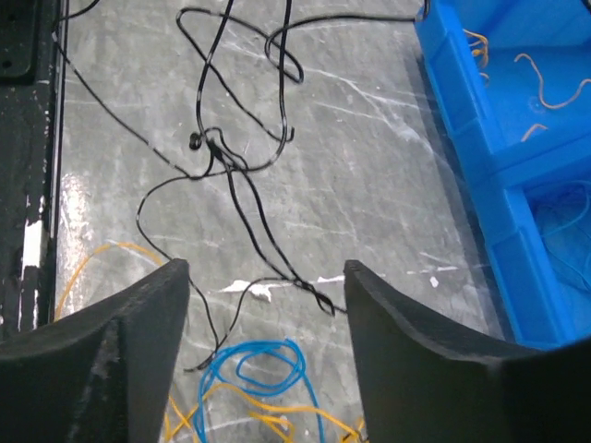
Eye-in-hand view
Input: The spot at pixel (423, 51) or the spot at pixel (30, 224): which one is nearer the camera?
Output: Closer: the spot at pixel (30, 224)
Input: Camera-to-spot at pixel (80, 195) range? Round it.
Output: I'd say 26 cm.
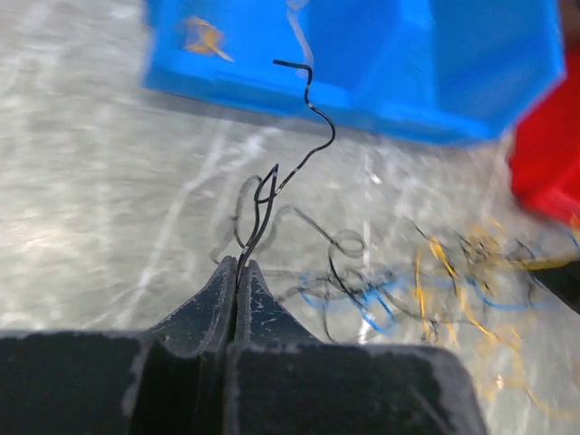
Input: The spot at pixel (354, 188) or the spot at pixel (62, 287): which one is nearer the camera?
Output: Closer: the spot at pixel (62, 287)
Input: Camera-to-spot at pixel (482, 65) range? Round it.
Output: I'd say 37 cm.
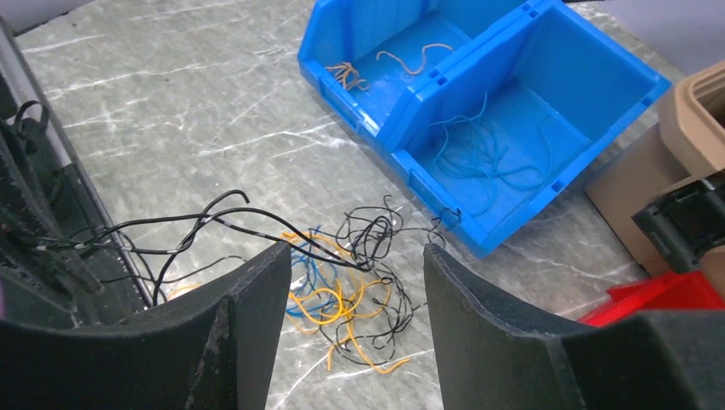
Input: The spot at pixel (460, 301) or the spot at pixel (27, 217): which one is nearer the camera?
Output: Closer: the spot at pixel (460, 301)
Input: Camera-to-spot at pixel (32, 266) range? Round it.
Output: I'd say 12 cm.
